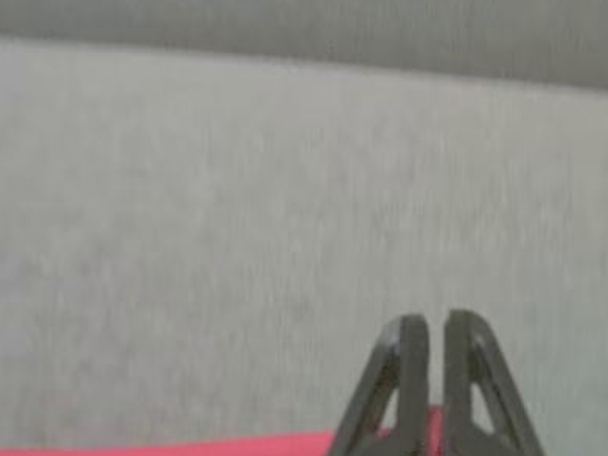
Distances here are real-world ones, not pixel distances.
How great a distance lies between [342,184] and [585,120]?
0.085m

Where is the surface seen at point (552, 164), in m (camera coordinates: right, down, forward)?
(0.075, -0.020, 0.224)

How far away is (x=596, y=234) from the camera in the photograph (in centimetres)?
20.0

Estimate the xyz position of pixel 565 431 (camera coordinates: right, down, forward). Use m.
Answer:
(0.057, 0.045, 0.161)

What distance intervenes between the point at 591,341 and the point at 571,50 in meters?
0.209

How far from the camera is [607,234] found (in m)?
0.200

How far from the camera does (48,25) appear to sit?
41.7 cm

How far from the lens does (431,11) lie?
0.357 m

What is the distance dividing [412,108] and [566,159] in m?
0.053

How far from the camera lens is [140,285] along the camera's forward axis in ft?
0.657

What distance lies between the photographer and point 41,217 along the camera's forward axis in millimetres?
221

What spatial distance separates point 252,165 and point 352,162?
0.029 meters

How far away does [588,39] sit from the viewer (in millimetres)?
342

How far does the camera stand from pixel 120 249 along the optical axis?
0.689 feet

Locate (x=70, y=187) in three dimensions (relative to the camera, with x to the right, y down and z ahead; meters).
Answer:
(-0.064, -0.011, 0.230)

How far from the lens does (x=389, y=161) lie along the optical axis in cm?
22.9
